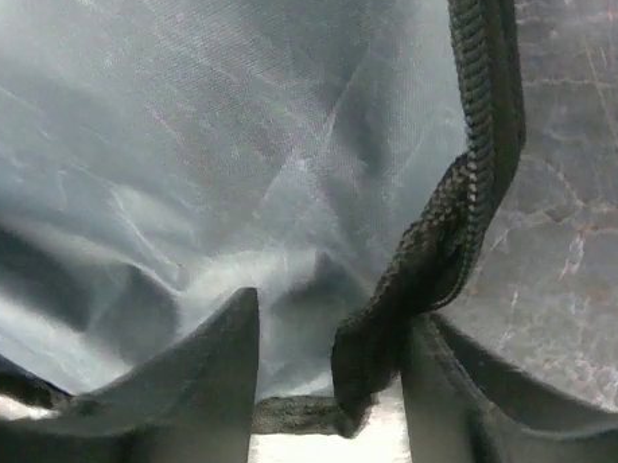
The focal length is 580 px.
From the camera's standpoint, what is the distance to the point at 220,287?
16.5cm

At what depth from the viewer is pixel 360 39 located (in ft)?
0.411

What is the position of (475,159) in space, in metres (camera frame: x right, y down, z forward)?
(0.029, -0.013, 0.100)

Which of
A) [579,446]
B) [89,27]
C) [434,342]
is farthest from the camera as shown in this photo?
[89,27]

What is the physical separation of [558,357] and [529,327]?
0.011 meters

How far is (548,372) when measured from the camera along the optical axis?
6.45 inches

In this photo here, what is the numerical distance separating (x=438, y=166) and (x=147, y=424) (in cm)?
8.6

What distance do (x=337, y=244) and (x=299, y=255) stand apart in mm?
11

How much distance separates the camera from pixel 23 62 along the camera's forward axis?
0.452 feet

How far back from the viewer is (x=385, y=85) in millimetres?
128

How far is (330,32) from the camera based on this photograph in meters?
0.125

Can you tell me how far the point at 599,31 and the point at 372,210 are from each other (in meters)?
0.089

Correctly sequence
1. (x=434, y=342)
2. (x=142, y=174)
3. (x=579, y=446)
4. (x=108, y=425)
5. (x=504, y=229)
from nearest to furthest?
(x=579, y=446) → (x=108, y=425) → (x=434, y=342) → (x=142, y=174) → (x=504, y=229)

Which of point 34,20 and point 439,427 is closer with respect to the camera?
point 439,427

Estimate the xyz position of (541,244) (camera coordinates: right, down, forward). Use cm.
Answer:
(6.8, 0.4, 16.7)

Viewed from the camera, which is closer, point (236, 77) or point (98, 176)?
point (236, 77)

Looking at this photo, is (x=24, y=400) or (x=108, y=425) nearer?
(x=108, y=425)

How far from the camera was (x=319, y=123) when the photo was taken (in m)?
0.136

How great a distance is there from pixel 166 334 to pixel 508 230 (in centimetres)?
10.6

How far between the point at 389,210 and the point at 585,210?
6.3 cm

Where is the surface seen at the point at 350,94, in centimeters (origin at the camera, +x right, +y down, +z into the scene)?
(1.0, -3.1, 13.1)

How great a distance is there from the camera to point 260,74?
0.431ft

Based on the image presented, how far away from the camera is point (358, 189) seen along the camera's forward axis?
141 mm
